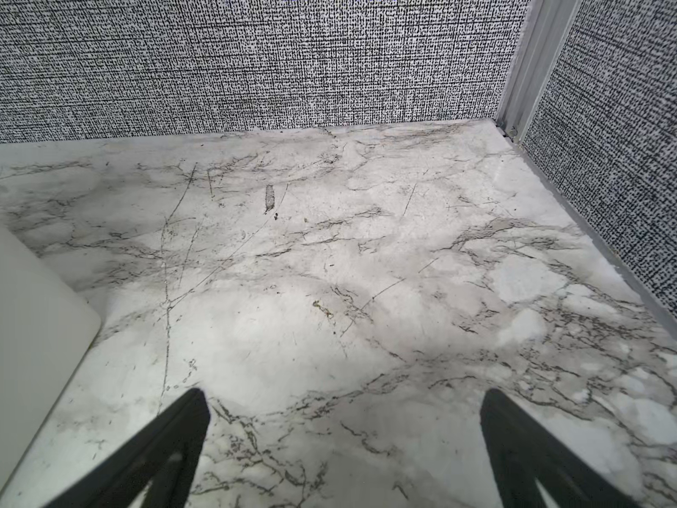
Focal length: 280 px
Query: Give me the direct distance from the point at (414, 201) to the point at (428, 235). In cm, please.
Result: 4.7
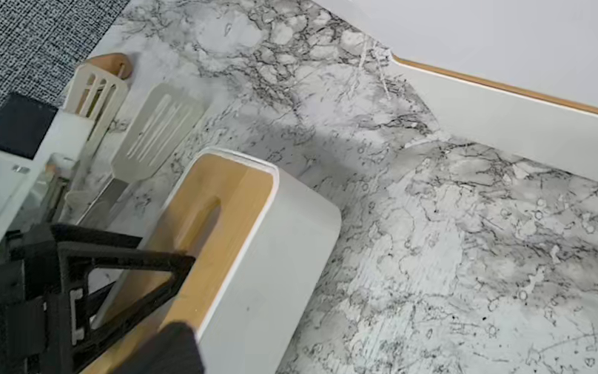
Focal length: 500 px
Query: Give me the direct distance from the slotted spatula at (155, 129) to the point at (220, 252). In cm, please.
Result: 23.2
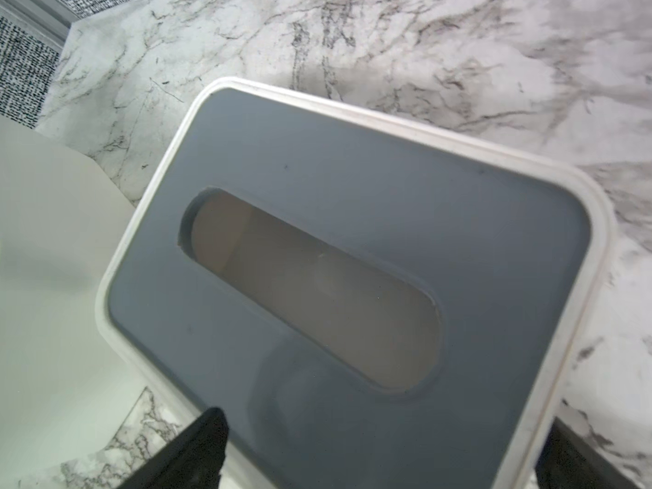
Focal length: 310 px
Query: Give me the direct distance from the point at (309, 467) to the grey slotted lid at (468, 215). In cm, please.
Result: 7.8
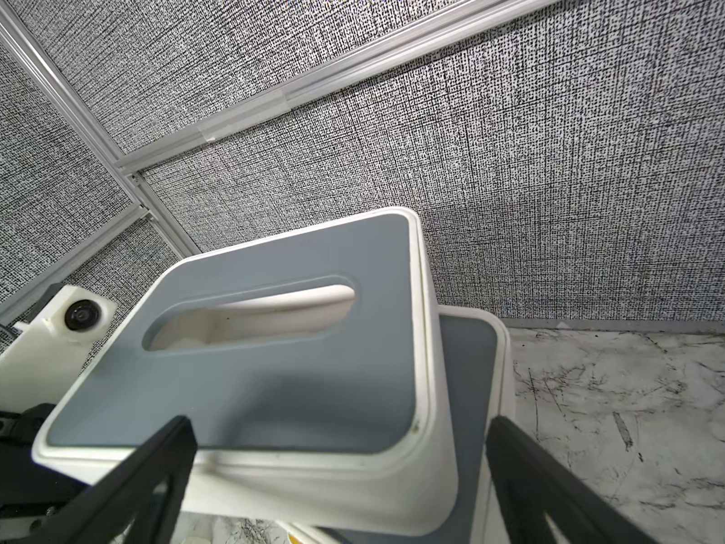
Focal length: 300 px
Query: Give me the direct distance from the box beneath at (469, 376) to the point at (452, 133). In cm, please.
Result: 38.4
